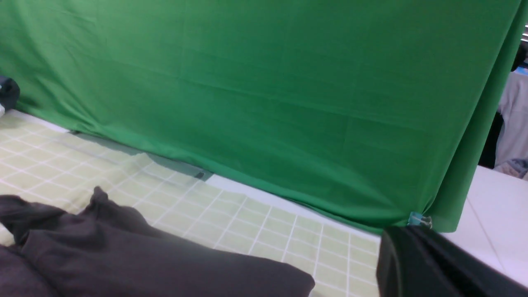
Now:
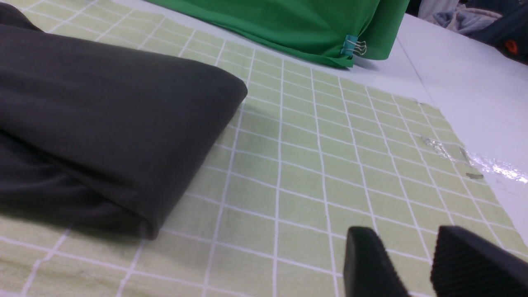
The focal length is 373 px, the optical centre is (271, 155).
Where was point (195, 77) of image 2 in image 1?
[269, 277]
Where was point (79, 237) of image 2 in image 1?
out of view
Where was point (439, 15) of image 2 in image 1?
[514, 161]
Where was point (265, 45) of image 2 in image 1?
[333, 219]
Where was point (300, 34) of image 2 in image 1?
[366, 209]
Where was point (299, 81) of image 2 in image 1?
[365, 260]
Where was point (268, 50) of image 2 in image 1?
[336, 223]
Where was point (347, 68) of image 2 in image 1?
hidden
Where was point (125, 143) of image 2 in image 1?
out of view
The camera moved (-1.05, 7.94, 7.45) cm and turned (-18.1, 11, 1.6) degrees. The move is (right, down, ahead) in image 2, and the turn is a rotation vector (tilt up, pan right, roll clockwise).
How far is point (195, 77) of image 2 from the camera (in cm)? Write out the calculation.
In image 1: (269, 277)
Lens distortion: small
Corrected for the turn = (269, 277) rotated by (18.1, -11, -1.6) degrees = (199, 157)
Parallax in y = 157 - 77 = 80 px
Pixels from centre = 157 - 155 = 2 px
Depth = (focal length * move down - pixels from centre * move ahead) / parallax = (373 * 7.94 - 2 * 7.45) / 80 = (2961.62 - 14.9) / 80 = 2946.72 / 80 = 36.8 cm
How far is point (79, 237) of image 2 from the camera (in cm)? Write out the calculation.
In image 1: out of view, so can't triangulate
Depth ≈ 25.3 cm
